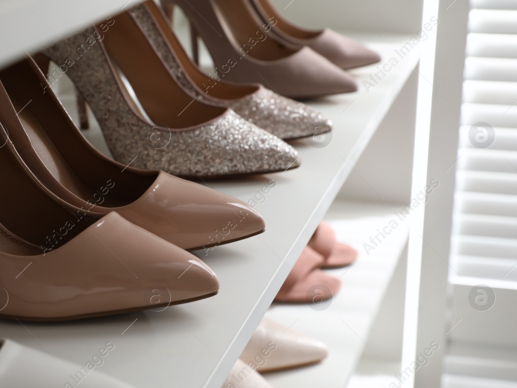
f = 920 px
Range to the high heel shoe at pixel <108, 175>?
64.7 cm
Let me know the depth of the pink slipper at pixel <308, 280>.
90.0 cm
